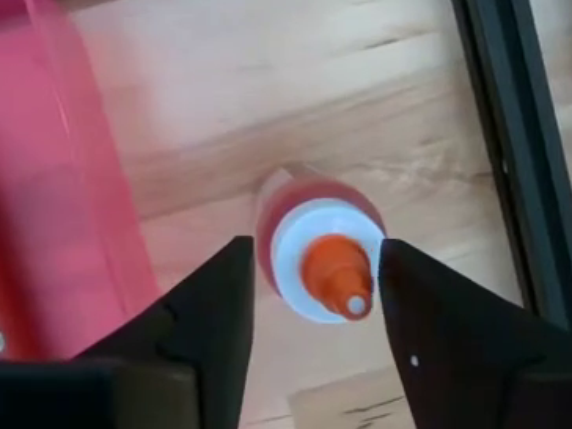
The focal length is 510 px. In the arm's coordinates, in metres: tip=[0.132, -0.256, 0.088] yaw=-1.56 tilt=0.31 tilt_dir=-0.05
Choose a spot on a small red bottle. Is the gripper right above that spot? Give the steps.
Small red bottle: pixel (321, 264)
Where the gripper would land: (319, 258)
Gap right in the picture ≈ 0.000 m
Gap up in the picture ≈ -0.001 m
Picture right, in the arm's axes = (cos(yaw), sin(yaw)) = (cos(-1.56), sin(-1.56)) = (0.011, -1.000)
Picture up, in the arm's axes = (-sin(yaw), cos(yaw)) = (1.000, 0.011)
Move = gap right * picture right + gap up * picture up = 0.000 * (0.011, -1.000) + (-0.001) * (1.000, 0.011) = (-0.001, 0.000) m
New position = tip + move = (0.132, -0.256) + (-0.001, 0.000) = (0.131, -0.256) m
Distance to move = sqrt((-0.001)^2 + 0.000^2) = 0.001 m
Lined up (within 0.02 m)? 0.001 < 0.02, so yes
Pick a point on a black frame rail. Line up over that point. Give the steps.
Black frame rail: pixel (506, 123)
Where the gripper would land: (319, 258)
Gap right in the picture ≈ 0.082 m
Gap up in the picture ≈ 0.034 m
Picture right, in the arm's axes = (cos(yaw), sin(yaw)) = (cos(-1.56), sin(-1.56)) = (0.011, -1.000)
Picture up, in the arm's axes = (-sin(yaw), cos(yaw)) = (1.000, 0.011)
Move = gap right * picture right + gap up * picture up = 0.082 * (0.011, -1.000) + 0.034 * (1.000, 0.011) = (0.035, -0.082) m
New position = tip + move = (0.132, -0.256) + (0.035, -0.082) = (0.167, -0.338) m
Distance to move = sqrt(0.035^2 + (-0.082)^2) = 0.089 m
Lined up before the move (within 0.02 m)? 0.089 >= 0.02, so no
